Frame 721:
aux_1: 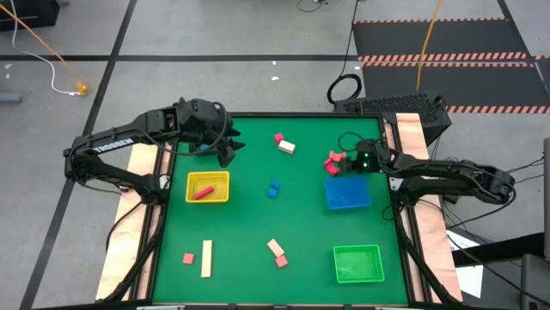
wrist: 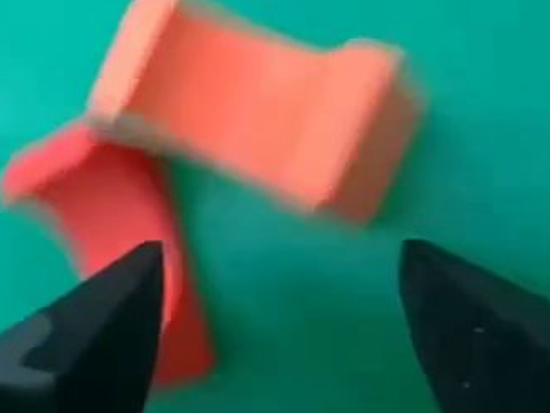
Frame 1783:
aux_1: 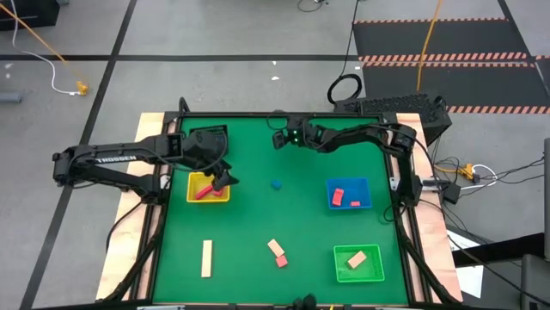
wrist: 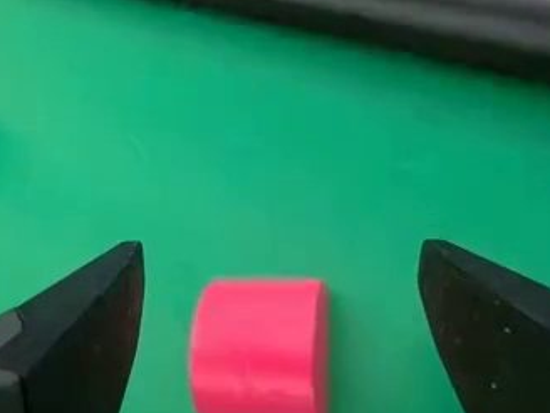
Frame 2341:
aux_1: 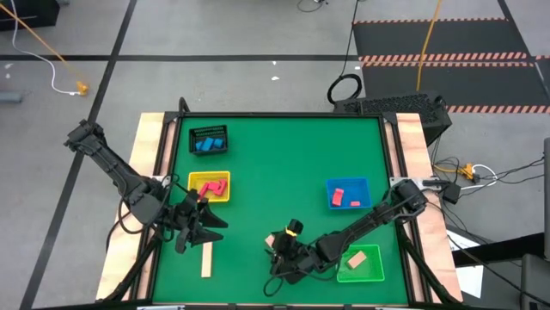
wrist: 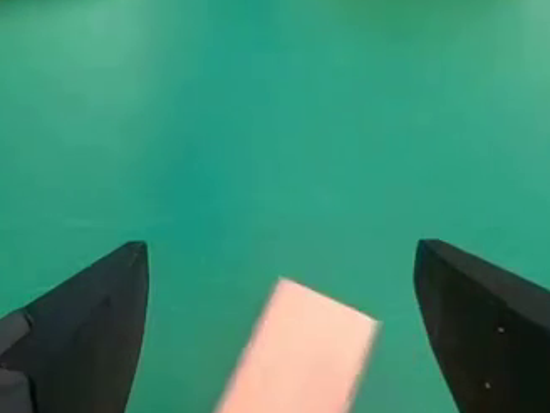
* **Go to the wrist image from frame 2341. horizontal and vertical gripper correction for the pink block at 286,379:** 0.7 cm to the right, 6.0 cm down
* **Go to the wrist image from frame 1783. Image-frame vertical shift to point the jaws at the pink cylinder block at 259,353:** down
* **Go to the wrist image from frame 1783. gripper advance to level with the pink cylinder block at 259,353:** 1.0 cm
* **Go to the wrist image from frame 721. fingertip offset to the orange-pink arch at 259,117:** 0.4 cm to the left, 2.7 cm up, 1.3 cm forward
